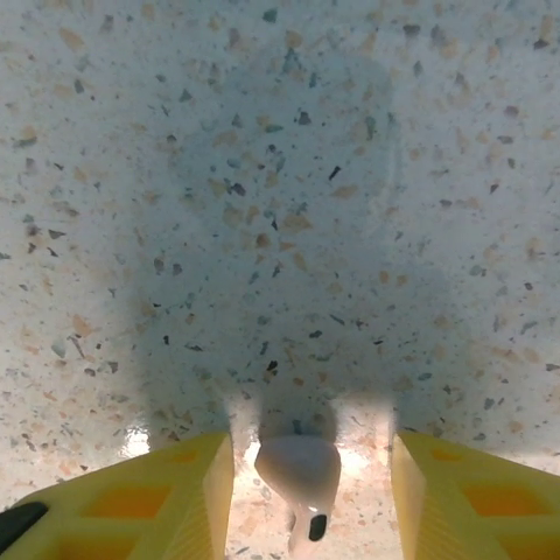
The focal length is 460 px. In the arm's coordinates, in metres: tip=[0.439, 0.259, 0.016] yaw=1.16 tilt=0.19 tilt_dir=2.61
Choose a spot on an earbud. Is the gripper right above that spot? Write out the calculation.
Earbud: at (296, 464)
Where the gripper would land: (311, 454)
Gap right in the image: about -0.003 m
Gap up in the image: about 0.003 m
Image right, in the arm's axes = (cos(yaw), sin(yaw)) = (cos(1.16), sin(1.16)) = (0.399, 0.917)
Image up, in the arm's axes = (-sin(yaw), cos(yaw)) = (-0.917, 0.399)
Move = gap right * image right + gap up * image up = -0.003 * (0.399, 0.917) + 0.003 * (-0.917, 0.399) = (-0.004, -0.002) m
Goal = tip + move = (0.439, 0.259) + (-0.004, -0.002) = (0.435, 0.257) m
Distance to move = sqrt((-0.004)^2 + (-0.002)^2) = 0.004 m
Lined up (within 0.02 m)? 0.004 < 0.02, so yes
